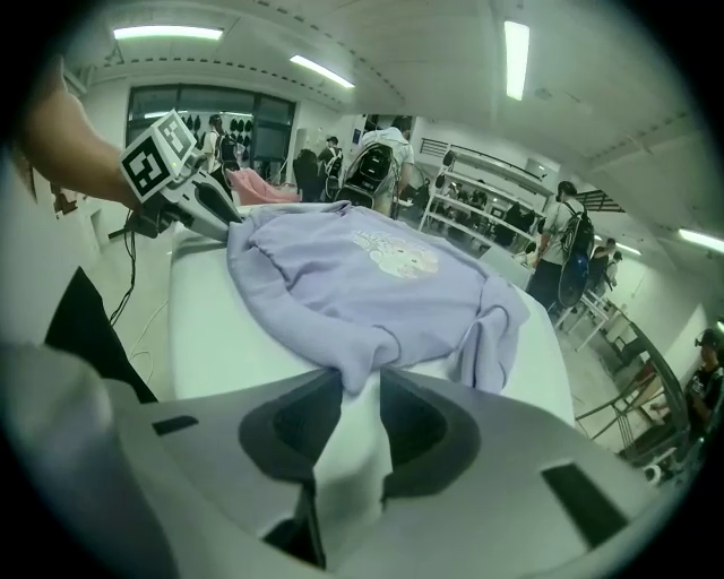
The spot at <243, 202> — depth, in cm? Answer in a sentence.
The distance from the camera to the spot at <243, 202> is 133.9 cm.

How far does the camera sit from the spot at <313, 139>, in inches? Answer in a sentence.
In camera coordinates, the spot at <313, 139> has a depth of 122.2 in.

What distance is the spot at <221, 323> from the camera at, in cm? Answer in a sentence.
The camera sees the spot at <221, 323> at a depth of 11.7 cm.

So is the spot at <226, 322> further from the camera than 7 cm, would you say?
Yes.

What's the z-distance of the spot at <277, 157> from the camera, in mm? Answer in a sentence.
The range from the camera to the spot at <277, 157> is 3343 mm.

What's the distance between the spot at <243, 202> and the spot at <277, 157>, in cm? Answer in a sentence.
As the crow flies, the spot at <243, 202> to the spot at <277, 157> is 322.6 cm.

